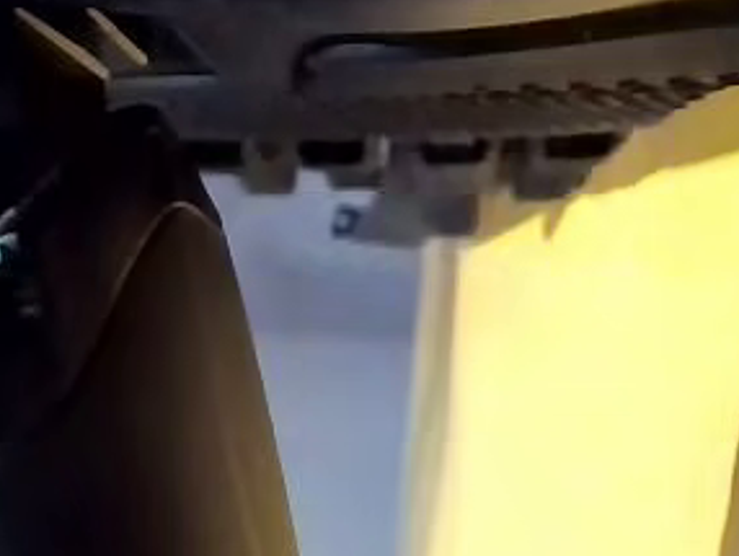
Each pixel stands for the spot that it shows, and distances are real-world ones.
Compute the norm of the vector from point (x=125, y=231) to point (x=246, y=381). Tell me briefly.
Around 23 mm, point to point.
Point (x=99, y=523) is how far from the camera? Answer in a sentence.
The depth is 49 mm.
what's the gap in depth from point (x=223, y=316) to point (x=357, y=223)
Answer in a sentence.
Point (x=357, y=223) is 55 mm farther back.
How far is point (x=357, y=223) from point (x=135, y=78)? Answer in a sentence.
My estimate is 65 mm.
